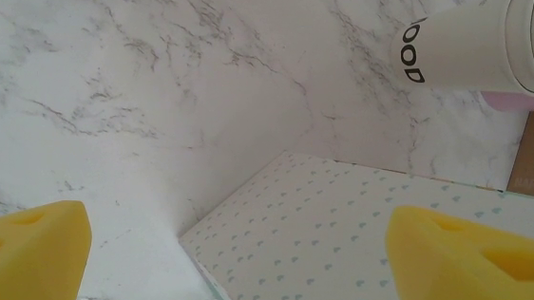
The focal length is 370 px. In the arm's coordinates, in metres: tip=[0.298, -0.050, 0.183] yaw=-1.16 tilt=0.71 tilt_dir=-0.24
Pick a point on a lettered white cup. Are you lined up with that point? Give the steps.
Lettered white cup: at (466, 47)
Where the gripper would land, going straight down: (122, 158)
Error right in the picture ≈ 0.241 m
Error up in the picture ≈ 0.084 m
Picture right, in the arm's axes = (cos(yaw), sin(yaw)) = (cos(-1.16), sin(-1.16)) = (0.399, -0.917)
Picture up, in the arm's axes = (-sin(yaw), cos(yaw)) = (0.917, 0.399)
Move = error right × picture right + error up × picture up = 0.241 × (0.399, -0.917) + 0.084 × (0.917, 0.399) = (0.173, -0.187) m
New position = tip + move = (0.298, -0.050) + (0.173, -0.187) = (0.471, -0.237) m
Length of the move = √(0.173² + (-0.187)²) = 0.255 m
Lined up (within 0.02 m)? 0.255 ≥ 0.02, so no
